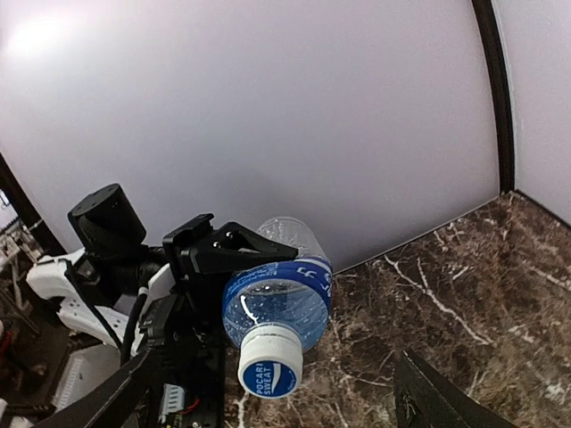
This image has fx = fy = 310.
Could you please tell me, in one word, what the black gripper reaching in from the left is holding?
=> Bottle
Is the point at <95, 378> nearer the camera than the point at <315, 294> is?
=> Nope
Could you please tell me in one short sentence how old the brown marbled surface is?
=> I'm sorry, but I can't tell its age from the photo.
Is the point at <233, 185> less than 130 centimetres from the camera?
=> Yep
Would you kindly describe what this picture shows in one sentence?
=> A black and white robot arm on the left holds a clear Pocari Sweat bottle with a blue label and a white cap above a brown marbled surface, with pale panels behind it.
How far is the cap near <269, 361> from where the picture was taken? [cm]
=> Approximately 12.6 centimetres
